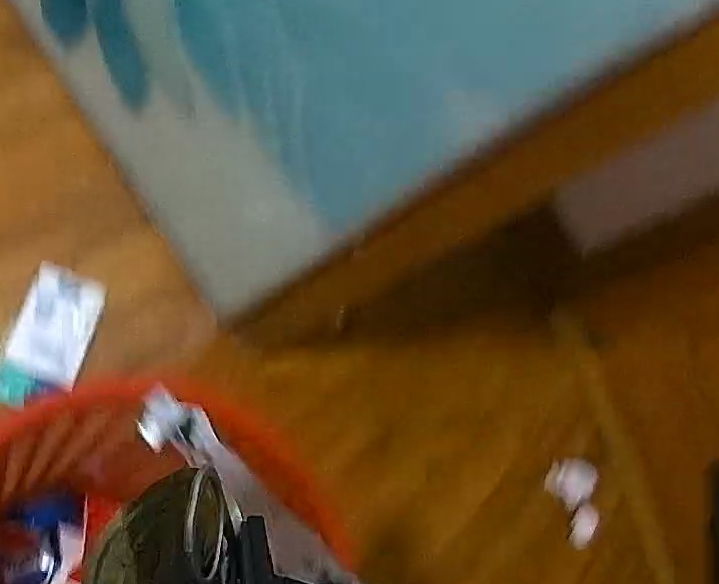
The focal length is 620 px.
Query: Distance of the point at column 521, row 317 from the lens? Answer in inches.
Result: 45.0
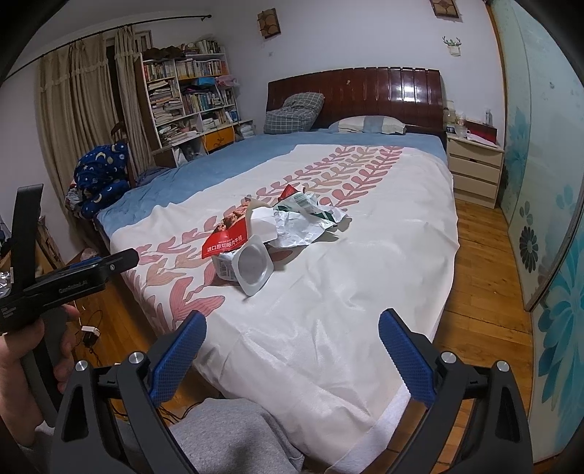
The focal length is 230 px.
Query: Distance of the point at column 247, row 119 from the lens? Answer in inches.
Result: 99.2
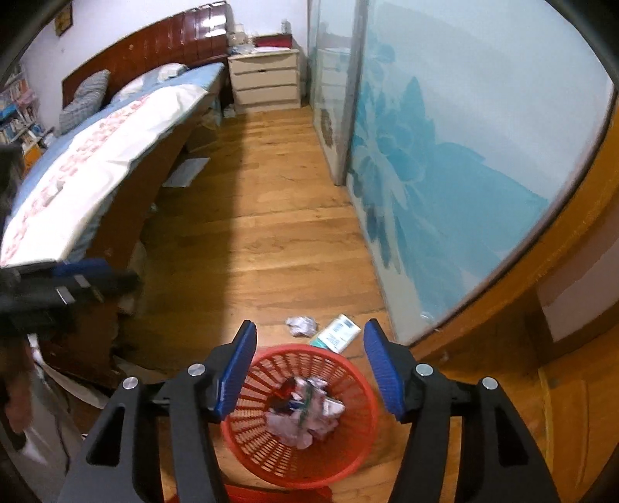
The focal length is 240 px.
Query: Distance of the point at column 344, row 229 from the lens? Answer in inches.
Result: 36.6
